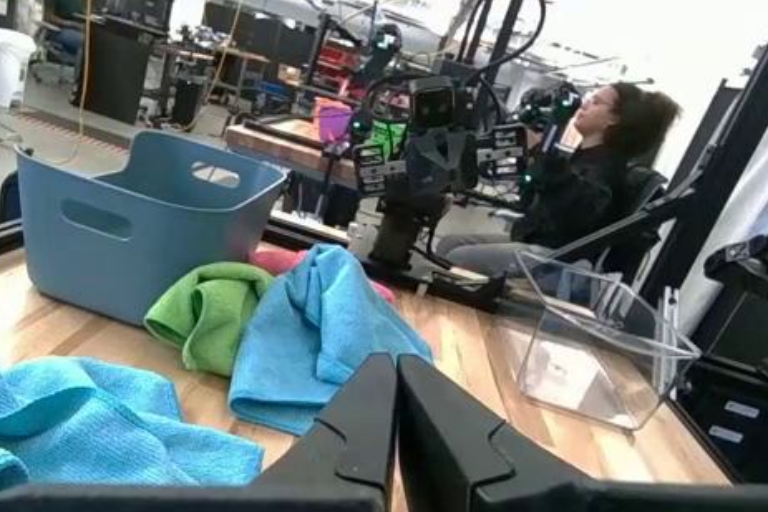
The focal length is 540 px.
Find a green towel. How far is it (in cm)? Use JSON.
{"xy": [201, 313], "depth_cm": 42.2}
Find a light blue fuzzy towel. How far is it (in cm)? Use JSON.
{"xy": [72, 418], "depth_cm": 26.4}
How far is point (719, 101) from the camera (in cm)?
350.6
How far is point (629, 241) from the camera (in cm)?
74.4
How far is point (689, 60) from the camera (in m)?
4.241
